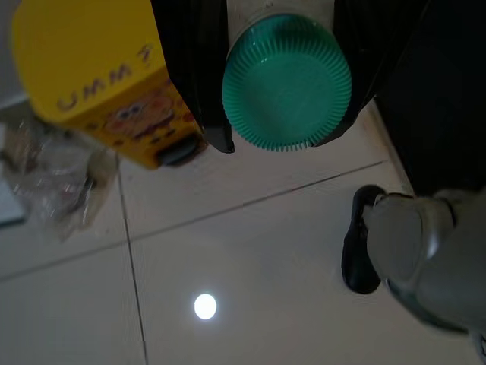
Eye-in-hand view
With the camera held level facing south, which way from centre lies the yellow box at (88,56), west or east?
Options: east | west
east
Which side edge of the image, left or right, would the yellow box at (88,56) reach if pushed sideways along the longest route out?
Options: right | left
right
